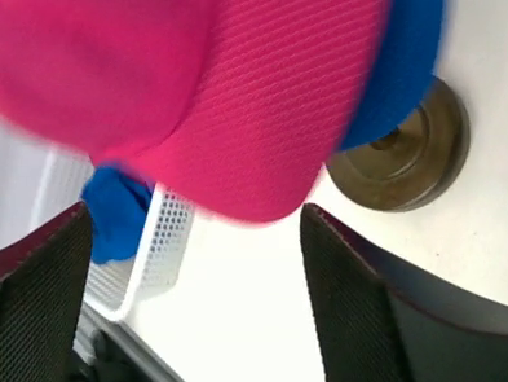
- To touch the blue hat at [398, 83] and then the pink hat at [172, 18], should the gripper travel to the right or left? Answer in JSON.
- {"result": "left"}
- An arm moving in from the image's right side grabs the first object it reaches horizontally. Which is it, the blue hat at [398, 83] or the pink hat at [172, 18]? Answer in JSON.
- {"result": "the blue hat"}
